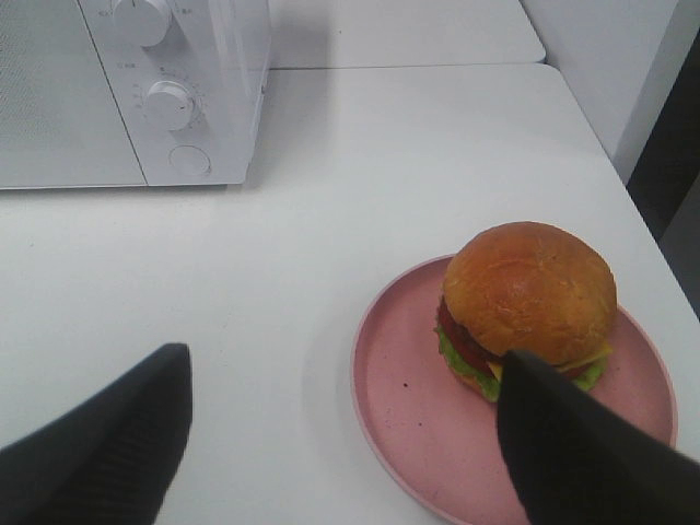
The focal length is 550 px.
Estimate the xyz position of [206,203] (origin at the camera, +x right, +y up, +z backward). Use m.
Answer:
(-0.136, 0.036, -0.516)

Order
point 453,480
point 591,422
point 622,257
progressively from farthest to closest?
point 622,257
point 453,480
point 591,422

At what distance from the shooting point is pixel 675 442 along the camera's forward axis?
333 mm

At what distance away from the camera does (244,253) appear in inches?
18.59

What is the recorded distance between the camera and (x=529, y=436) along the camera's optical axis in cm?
10.6

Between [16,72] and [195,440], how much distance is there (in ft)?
1.016

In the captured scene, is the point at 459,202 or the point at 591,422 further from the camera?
the point at 459,202

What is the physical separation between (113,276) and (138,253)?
0.029 m

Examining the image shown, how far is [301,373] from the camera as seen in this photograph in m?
0.391

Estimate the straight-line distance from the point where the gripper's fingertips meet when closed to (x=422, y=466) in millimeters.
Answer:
249

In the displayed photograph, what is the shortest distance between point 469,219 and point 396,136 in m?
0.142

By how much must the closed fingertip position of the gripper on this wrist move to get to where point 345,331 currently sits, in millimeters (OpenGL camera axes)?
(-4, -37, -294)

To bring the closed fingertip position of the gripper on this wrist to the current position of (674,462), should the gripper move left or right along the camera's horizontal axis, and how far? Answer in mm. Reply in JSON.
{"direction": "right", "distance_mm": 46}

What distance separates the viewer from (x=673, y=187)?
3.637ft

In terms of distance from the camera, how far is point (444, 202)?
0.512m

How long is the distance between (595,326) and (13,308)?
0.422 meters

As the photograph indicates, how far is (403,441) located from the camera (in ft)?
1.155

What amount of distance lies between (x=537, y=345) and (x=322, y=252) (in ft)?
0.680

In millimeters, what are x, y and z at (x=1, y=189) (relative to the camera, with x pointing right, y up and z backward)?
(-322, 49, -510)

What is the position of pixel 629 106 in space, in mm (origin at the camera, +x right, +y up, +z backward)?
(263, 128, -521)

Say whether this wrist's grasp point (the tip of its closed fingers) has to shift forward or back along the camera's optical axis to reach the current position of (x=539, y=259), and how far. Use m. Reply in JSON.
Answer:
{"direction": "forward", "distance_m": 0.203}

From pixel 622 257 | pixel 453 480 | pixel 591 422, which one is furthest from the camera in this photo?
pixel 622 257

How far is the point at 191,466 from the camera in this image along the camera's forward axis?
348 mm

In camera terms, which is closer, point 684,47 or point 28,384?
point 28,384

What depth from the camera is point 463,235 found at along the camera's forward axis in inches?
18.98

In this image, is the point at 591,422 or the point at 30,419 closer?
the point at 591,422

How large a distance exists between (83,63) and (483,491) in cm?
41.2
